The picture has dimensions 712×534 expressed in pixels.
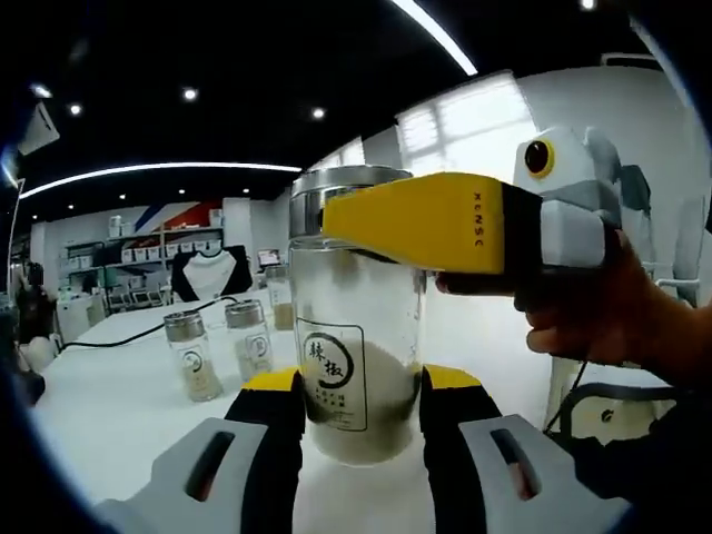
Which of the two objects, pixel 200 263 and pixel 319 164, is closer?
pixel 200 263

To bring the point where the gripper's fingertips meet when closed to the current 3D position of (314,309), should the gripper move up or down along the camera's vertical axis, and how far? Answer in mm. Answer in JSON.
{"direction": "up", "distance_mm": 35}

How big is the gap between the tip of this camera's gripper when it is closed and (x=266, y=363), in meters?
0.148

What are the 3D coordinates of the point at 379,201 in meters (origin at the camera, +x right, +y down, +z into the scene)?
(0.004, -0.015, 0.054)

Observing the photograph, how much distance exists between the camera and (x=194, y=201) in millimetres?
4014

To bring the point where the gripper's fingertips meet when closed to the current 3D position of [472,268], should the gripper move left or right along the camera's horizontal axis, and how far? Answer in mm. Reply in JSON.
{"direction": "right", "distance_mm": 29}

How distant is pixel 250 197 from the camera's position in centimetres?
494.7

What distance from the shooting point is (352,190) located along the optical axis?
2.74 inches

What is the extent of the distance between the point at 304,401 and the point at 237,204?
5.602 meters

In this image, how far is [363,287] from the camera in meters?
0.072

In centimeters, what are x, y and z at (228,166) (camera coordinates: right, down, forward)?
(-217.6, -160.0, 310.1)

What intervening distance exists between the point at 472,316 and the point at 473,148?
92.93 inches

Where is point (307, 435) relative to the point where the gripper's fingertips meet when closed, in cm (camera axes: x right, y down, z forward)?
(-3.8, 7.4, 1.1)

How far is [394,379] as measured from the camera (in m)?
0.078

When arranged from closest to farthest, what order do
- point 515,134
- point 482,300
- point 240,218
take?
point 482,300 → point 515,134 → point 240,218

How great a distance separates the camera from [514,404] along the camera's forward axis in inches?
5.08

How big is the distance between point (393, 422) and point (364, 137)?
11.740 ft

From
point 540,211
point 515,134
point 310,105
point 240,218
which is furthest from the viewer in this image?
point 240,218

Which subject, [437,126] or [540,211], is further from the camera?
[437,126]

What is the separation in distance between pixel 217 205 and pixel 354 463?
18.242 feet

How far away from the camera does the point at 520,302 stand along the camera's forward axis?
0.066 m

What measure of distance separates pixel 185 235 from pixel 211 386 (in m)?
5.062

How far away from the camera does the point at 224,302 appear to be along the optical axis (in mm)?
795

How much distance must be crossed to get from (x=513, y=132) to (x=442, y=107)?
0.915m

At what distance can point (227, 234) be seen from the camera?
441.9cm

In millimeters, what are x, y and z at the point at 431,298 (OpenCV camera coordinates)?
(166, 82, 553)

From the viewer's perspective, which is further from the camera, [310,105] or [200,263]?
[310,105]
